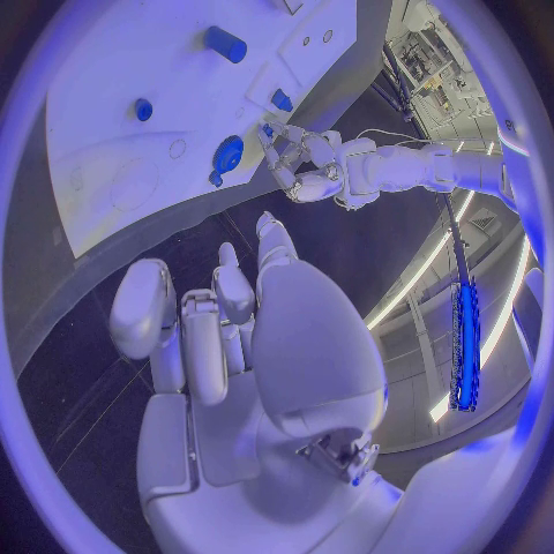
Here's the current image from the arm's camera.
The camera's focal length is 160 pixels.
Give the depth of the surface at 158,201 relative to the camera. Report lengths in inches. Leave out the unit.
7.5
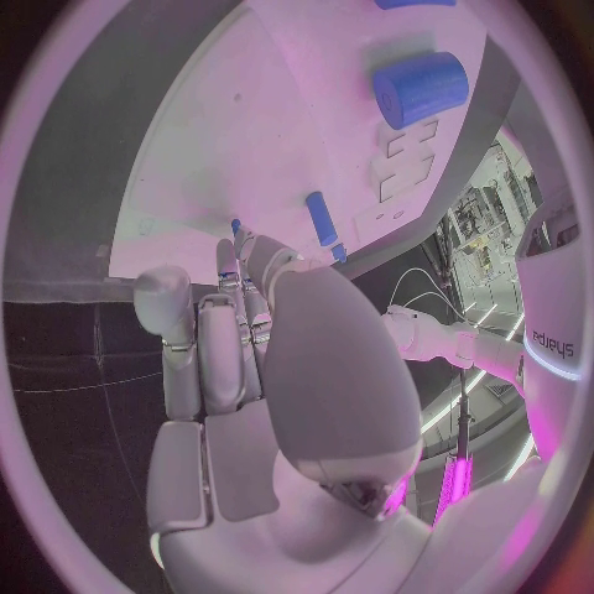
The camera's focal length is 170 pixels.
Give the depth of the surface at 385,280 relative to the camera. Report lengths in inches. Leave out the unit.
26.3
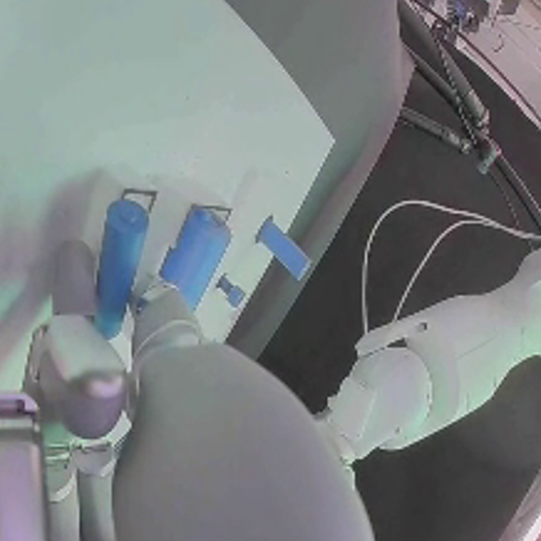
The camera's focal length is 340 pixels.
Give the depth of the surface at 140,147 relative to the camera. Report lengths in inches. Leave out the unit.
4.8
